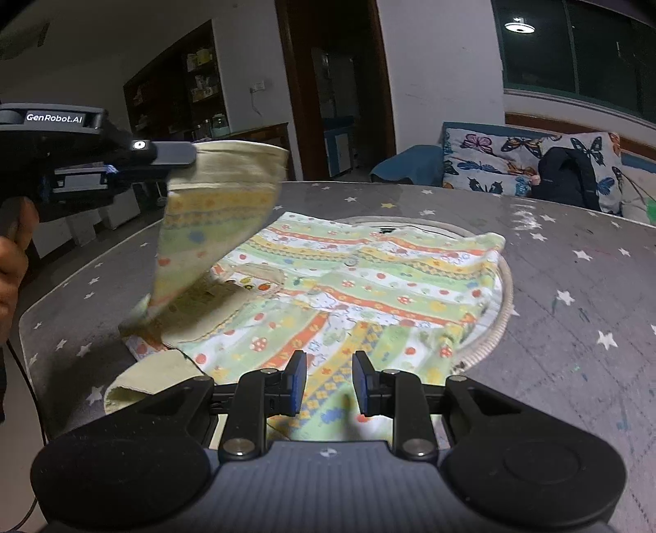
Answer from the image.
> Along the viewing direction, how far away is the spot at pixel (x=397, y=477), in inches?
1.9 inches.
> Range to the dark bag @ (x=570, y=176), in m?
1.054 metres.
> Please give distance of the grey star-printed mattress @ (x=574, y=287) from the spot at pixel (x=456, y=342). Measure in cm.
20.2 centimetres.
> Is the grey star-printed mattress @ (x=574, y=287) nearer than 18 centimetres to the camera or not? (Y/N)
N.
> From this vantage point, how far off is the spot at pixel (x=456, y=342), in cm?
22.4 centimetres.
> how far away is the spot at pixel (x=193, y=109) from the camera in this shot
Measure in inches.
120.3 inches.
